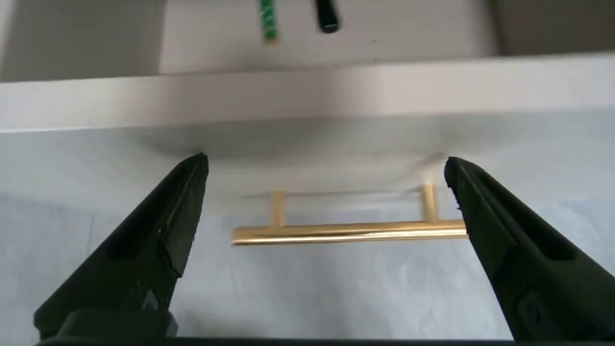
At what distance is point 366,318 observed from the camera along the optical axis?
1.937 feet

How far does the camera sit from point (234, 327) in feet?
1.970

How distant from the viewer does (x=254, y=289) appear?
598 millimetres

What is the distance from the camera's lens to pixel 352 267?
572 mm

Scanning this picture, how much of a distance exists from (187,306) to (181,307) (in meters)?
0.012

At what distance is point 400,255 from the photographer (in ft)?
1.874

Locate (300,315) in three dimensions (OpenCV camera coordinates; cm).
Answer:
(-1.1, 27.6, 60.2)

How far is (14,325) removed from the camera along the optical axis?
64.2 cm

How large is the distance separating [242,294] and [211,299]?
0.197ft

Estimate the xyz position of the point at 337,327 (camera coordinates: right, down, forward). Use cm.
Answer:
(6.1, 29.8, 60.1)

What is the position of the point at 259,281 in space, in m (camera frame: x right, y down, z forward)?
(-0.087, 0.205, 0.592)

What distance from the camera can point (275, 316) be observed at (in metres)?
0.601

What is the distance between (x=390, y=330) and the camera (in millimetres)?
595

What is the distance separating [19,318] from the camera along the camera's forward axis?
25.32 inches

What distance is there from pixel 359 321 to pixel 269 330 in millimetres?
174

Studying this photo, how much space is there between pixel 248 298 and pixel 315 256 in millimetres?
159

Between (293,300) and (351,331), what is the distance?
0.126 meters
